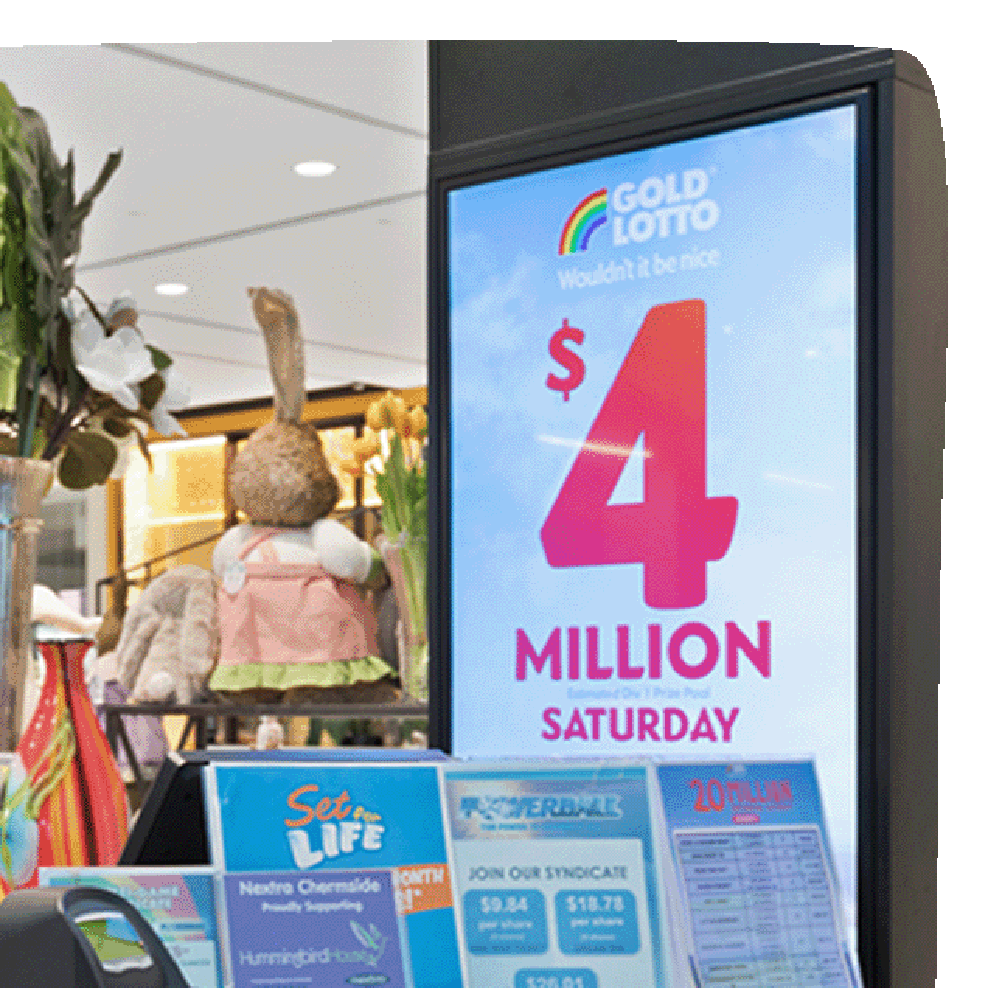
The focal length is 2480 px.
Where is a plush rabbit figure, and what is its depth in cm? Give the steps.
Location: (292, 556)
Opposite edges: (271, 289), (305, 699)
Size in the image = sqrt((305 - 271)^2 + (699 - 289)^2) = 411 px
True size: about 62.9 cm
Distance from the camera = focal length * true size / size in the image = 2480 * 62.9 / 411 = 379.5 cm
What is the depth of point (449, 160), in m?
2.266
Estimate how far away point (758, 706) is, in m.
2.069
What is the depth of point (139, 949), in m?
1.545
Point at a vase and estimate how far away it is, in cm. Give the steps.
Location: (6, 584)
Opposite edges: (0, 749), (13, 457)
Size in the image = sqrt((13 - 0)^2 + (749 - 457)^2) = 292 px
True size: about 27.4 cm
Distance from the camera = focal length * true size / size in the image = 2480 * 27.4 / 292 = 232.7 cm
